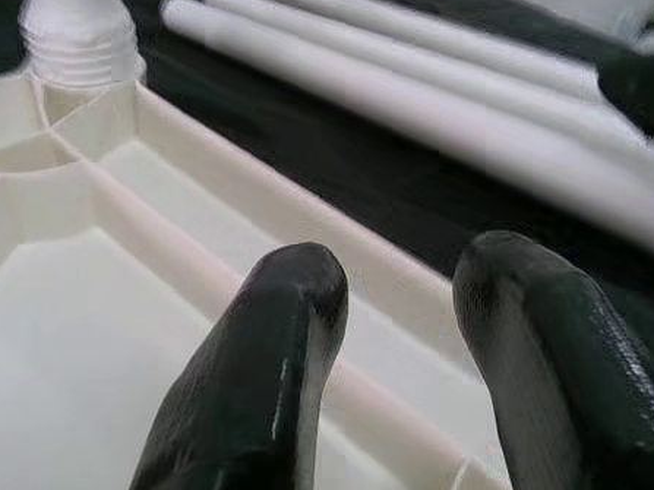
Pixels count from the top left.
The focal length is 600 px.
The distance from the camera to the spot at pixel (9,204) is 22.3 centimeters.
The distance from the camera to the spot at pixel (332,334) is 8.6 centimeters.
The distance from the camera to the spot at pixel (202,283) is 21.5 centimeters.
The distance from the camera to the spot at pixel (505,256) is 8.3 centimeters.
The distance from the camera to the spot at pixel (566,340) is 6.4 centimeters.
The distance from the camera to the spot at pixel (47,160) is 24.4 centimeters.
